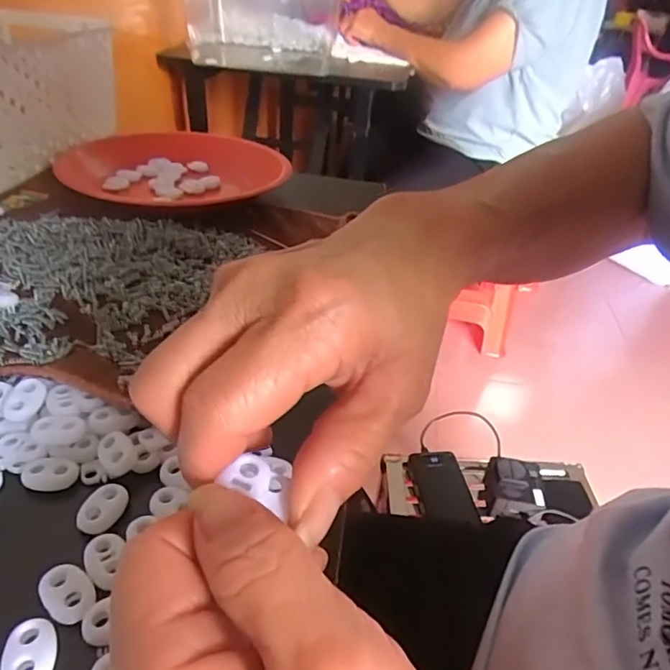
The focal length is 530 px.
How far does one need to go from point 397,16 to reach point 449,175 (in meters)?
0.844

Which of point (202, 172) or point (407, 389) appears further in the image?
point (202, 172)

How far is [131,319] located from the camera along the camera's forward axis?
325 mm

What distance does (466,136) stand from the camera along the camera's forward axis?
1.318 metres

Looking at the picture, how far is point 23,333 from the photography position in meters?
0.309

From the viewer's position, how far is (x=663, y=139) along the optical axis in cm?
28.3

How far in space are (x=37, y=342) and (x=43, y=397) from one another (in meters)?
0.055

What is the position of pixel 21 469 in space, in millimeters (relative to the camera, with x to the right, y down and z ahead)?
(-136, 58, 232)

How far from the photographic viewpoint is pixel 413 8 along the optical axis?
1850 millimetres

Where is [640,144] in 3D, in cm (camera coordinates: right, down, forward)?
(16.6, -10.3, 28.9)

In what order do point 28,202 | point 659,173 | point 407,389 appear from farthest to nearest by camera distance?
point 28,202 > point 659,173 > point 407,389

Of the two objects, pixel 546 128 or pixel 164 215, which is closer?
pixel 164 215

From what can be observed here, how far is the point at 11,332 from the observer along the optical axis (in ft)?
1.003

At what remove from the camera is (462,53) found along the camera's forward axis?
51.11 inches

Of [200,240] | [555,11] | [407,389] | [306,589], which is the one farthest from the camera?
[555,11]

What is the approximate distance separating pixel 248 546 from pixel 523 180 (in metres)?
0.229

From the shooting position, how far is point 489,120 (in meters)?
1.298

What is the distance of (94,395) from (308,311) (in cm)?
15.4

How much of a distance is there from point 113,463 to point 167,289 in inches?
6.00

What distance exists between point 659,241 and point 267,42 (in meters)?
1.471

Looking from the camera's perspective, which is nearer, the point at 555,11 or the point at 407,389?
the point at 407,389

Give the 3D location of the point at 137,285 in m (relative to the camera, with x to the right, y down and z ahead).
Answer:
(-0.131, -0.033, 0.355)

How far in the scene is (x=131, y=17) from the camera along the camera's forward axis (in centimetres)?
140.7
